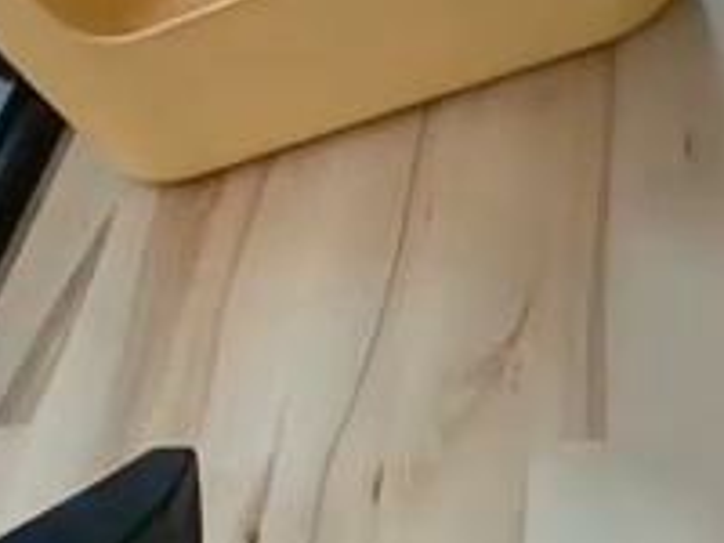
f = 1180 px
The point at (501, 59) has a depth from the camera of 0.424 meters.
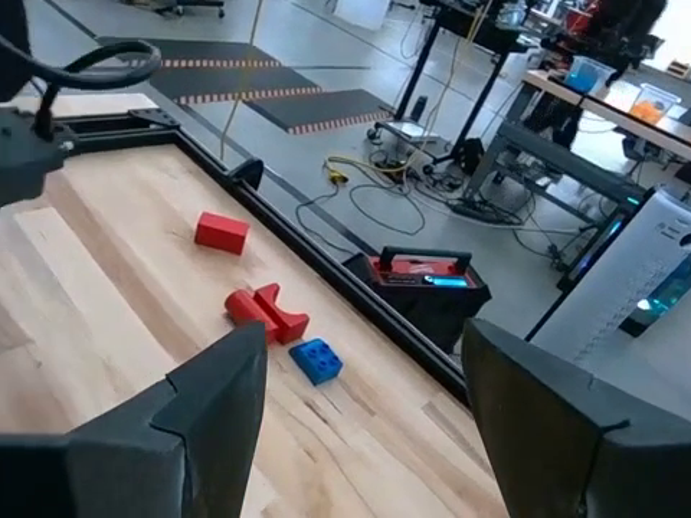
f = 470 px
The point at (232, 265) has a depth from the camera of 0.560 meters.
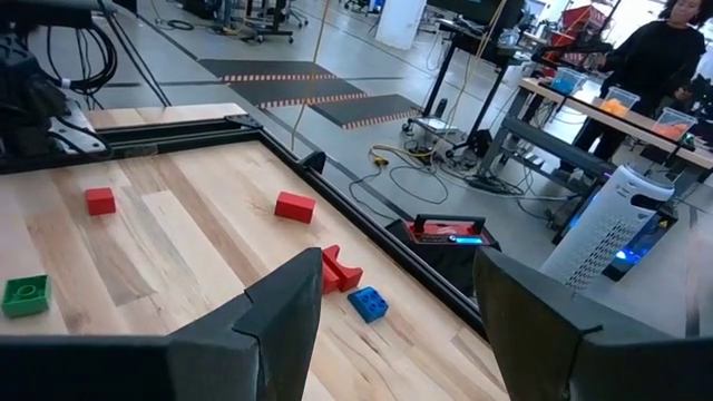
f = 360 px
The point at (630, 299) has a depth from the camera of 2.297 meters.
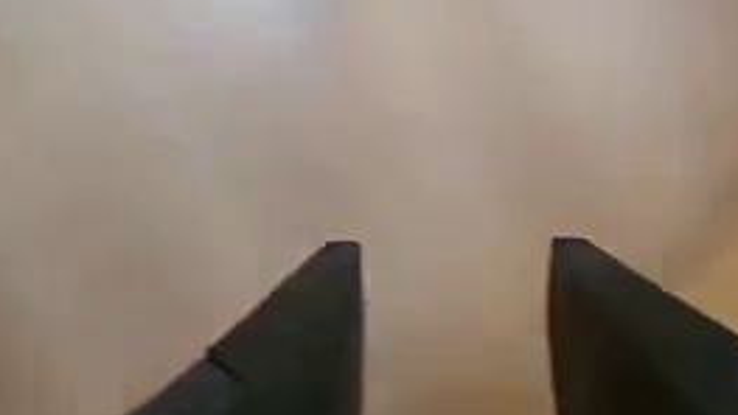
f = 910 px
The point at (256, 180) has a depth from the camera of 0.240 meters.
